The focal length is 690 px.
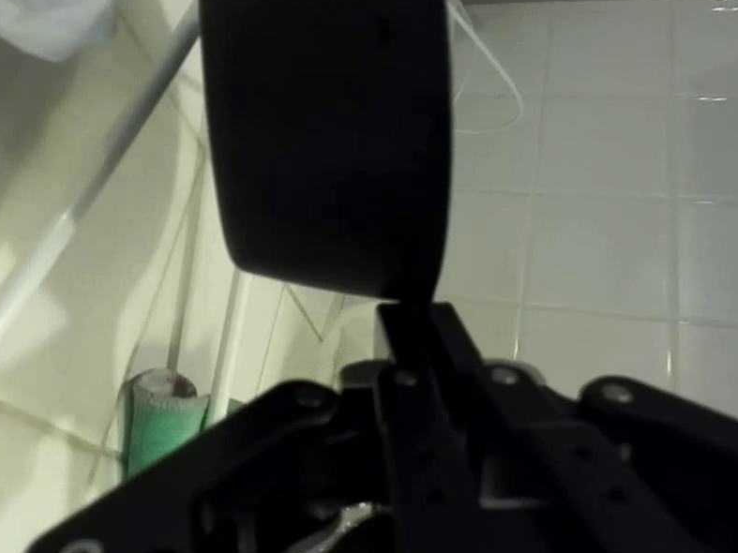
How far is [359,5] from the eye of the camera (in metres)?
0.12

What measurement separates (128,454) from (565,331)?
0.41 m

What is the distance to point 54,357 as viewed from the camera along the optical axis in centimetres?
18.0

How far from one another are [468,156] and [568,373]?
0.727 feet

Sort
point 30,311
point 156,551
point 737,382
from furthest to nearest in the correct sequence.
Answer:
point 737,382
point 30,311
point 156,551

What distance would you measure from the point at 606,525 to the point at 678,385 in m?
0.49

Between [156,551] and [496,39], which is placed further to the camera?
[496,39]

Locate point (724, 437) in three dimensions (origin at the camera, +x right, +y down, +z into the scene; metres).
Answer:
(0.055, 0.025, 0.114)

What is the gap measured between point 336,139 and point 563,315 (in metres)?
0.48

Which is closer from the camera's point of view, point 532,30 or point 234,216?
point 234,216

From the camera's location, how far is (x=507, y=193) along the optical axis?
0.63 m

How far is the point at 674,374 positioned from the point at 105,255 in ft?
1.50

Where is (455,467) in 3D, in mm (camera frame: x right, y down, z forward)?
(12, 26, 97)

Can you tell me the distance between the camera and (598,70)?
0.67m

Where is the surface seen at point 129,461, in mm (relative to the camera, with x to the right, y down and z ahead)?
(-78, 61, 219)

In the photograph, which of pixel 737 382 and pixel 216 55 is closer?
pixel 216 55

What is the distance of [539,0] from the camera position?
2.448 feet

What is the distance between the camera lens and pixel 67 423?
190 mm

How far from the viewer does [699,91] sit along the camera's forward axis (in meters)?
0.64

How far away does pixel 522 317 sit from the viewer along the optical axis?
1.877 feet

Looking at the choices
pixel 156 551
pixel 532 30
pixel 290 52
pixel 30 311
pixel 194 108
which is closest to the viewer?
pixel 156 551

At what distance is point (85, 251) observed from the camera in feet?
0.62

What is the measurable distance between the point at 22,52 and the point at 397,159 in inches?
3.93
